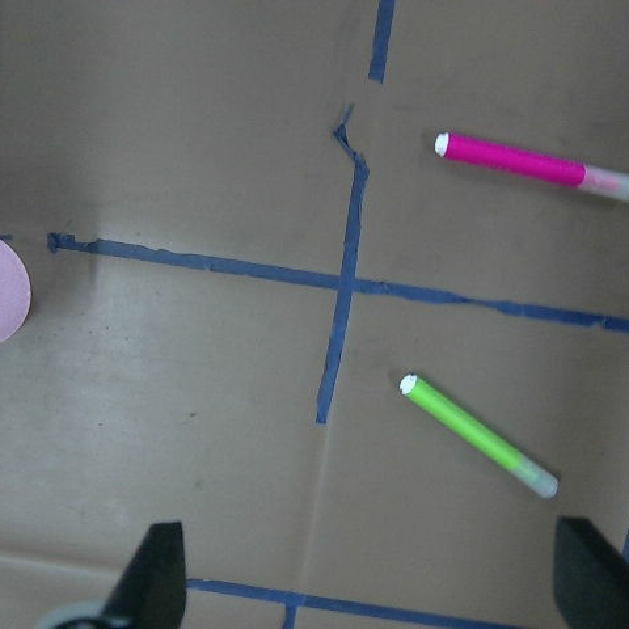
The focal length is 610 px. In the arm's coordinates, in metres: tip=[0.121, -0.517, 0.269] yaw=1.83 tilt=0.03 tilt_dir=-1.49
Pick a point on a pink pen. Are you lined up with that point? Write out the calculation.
Pink pen: at (587, 177)
Spot straight below the gripper: (349, 363)
Error right in the picture ≈ 0.157 m
Error up in the picture ≈ 0.125 m
Picture right, in the arm's axes = (cos(yaw), sin(yaw)) = (cos(1.83), sin(1.83)) = (-0.256, 0.967)
Picture up, in the arm's axes = (-sin(yaw), cos(yaw)) = (-0.967, -0.256)
Move = error right × picture right + error up × picture up = 0.157 × (-0.256, 0.967) + 0.125 × (-0.967, -0.256) = (-0.161, 0.120) m
New position = tip + move = (0.121, -0.517) + (-0.161, 0.120) = (-0.040, -0.397) m
Distance to move = √((-0.161)² + 0.120²) = 0.201 m
Lined up (within 0.02 m)? 0.201 ≥ 0.02, so no
